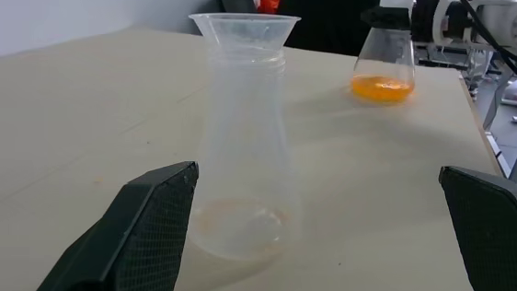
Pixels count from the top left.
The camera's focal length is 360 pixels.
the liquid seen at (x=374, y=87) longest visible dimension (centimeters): 8.7
